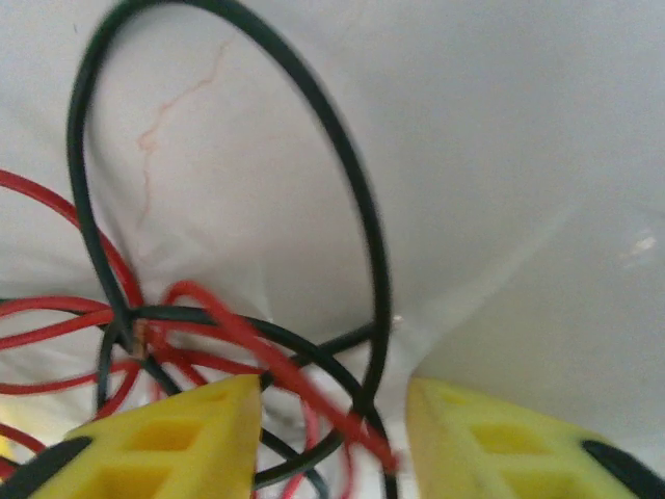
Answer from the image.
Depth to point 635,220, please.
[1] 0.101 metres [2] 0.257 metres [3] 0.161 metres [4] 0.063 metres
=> 4
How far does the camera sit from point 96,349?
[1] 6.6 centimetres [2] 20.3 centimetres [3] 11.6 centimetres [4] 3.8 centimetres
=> 3
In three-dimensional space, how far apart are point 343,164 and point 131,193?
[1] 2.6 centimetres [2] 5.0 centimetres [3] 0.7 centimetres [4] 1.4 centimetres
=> 2
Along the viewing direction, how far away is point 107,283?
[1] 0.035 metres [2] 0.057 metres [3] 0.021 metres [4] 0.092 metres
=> 4
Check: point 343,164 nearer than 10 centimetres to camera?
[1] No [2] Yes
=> 2
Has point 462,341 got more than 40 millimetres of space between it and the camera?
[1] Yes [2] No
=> 1
